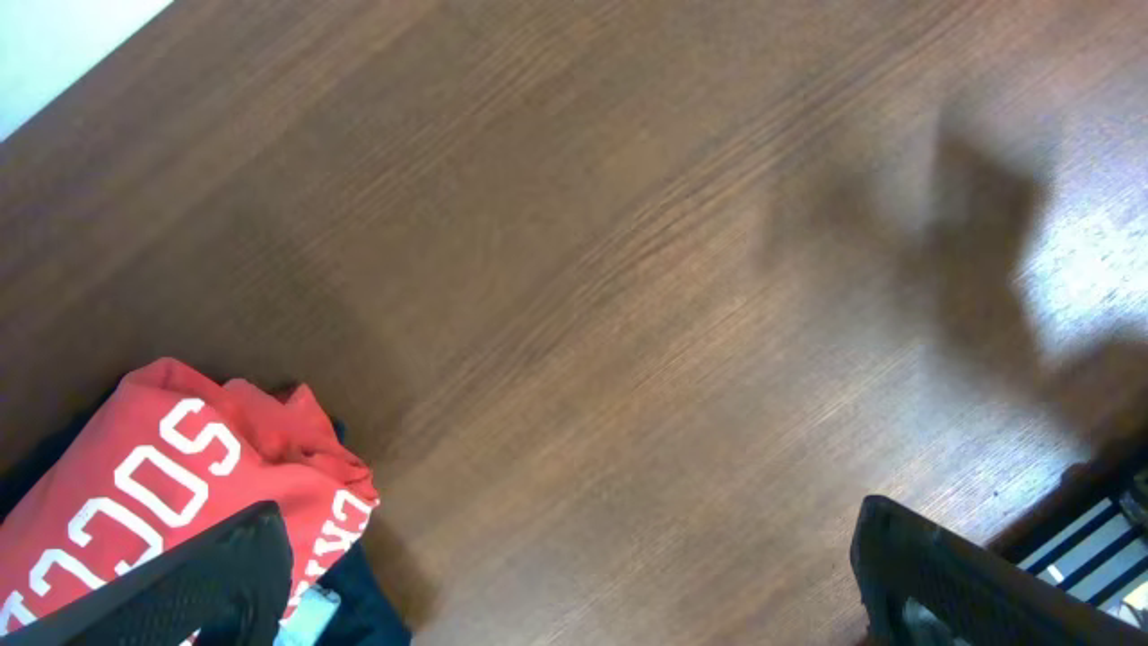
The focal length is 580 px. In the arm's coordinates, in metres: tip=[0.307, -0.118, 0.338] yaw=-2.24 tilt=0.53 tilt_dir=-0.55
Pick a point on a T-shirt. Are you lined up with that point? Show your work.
T-shirt: pixel (192, 447)
Going straight down, the gripper lands at: (607, 399)
Gap right in the picture: about -0.247 m
Gap up in the picture: about -0.026 m
Picture right, in the arm's axes = (cos(yaw), sin(yaw)) = (cos(-2.24), sin(-2.24)) = (-0.620, -0.784)
Picture up, in the arm's axes = (-sin(yaw), cos(yaw)) = (0.784, -0.620)
Move = gap right * picture right + gap up * picture up = -0.247 * (-0.620, -0.784) + (-0.026) * (0.784, -0.620) = (0.133, 0.210) m
Target = tip + move = (0.307, -0.118) + (0.133, 0.210) = (0.440, 0.092) m
Length of the move = sqrt(0.133^2 + 0.210^2) = 0.249 m
Lined up (within 0.02 m)? 0.249 >= 0.02, so no
